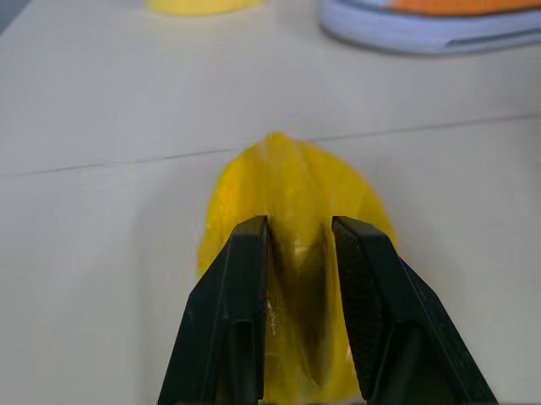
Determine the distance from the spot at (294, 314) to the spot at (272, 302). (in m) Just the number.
0.006

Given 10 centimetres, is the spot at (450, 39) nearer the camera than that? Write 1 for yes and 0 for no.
0

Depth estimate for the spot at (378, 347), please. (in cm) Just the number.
6.3

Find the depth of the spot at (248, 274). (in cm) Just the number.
6.6

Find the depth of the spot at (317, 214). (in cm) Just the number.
9.0

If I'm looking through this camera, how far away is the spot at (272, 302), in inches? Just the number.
3.3

